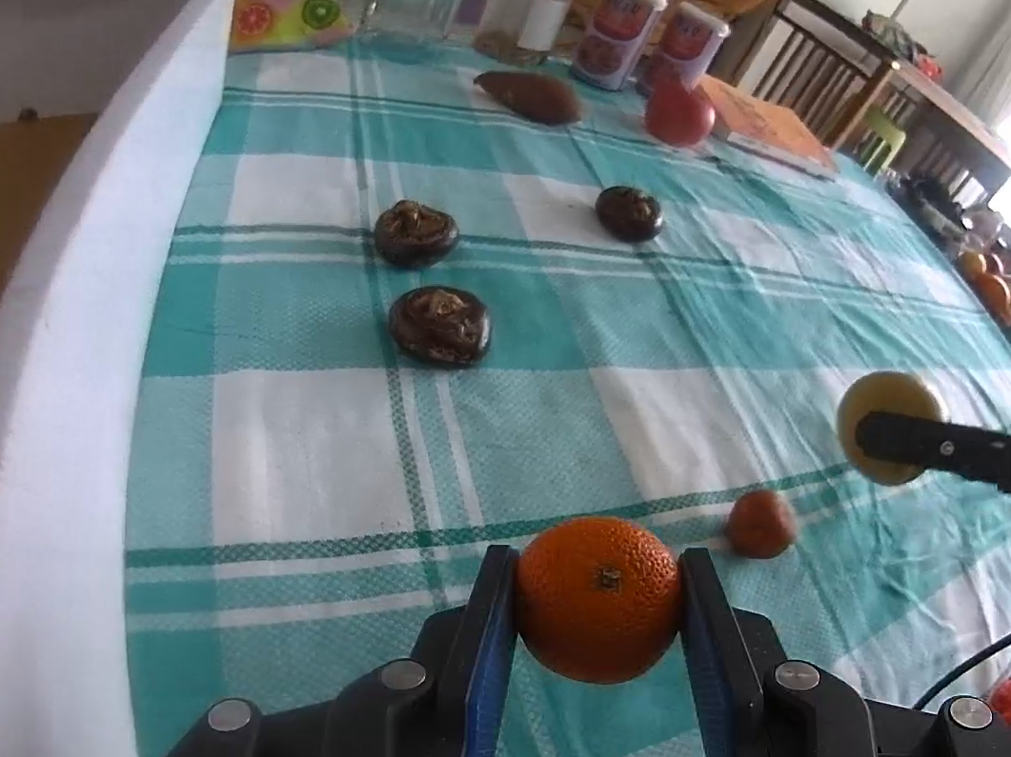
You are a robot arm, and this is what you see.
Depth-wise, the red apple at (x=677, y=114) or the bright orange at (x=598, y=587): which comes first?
the bright orange
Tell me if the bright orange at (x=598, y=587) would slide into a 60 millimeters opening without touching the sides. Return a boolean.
true
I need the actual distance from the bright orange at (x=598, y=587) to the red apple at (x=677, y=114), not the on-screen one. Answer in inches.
approximately 20.3 inches
